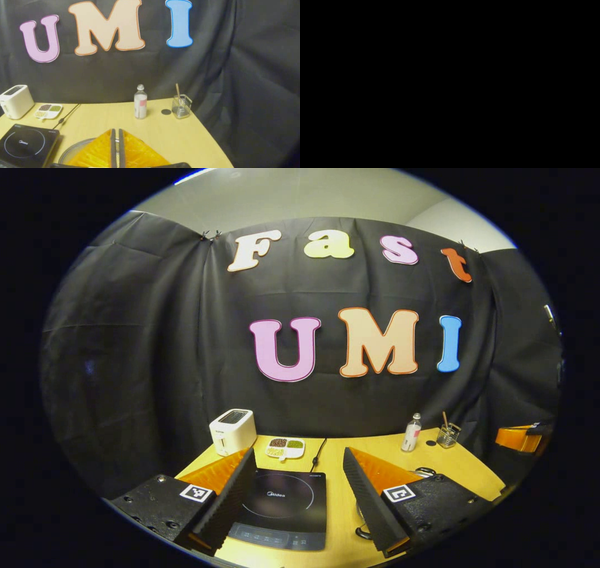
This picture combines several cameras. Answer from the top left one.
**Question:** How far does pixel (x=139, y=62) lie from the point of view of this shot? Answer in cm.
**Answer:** It's roughly 70.7 centimetres from the lens.

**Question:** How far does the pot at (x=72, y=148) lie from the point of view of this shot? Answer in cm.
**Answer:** It's roughly 36.8 centimetres from the lens.

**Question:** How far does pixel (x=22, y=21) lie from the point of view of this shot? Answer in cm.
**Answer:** It's roughly 43.3 centimetres from the lens.

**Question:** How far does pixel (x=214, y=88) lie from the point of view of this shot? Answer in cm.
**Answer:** It's roughly 90.2 centimetres from the lens.

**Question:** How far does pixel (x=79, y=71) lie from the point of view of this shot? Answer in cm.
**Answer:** It's roughly 65.5 centimetres from the lens.

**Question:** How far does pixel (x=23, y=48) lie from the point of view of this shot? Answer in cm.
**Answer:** It's roughly 50.7 centimetres from the lens.

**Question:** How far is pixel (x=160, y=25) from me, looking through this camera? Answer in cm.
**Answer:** 63.8 centimetres or so.

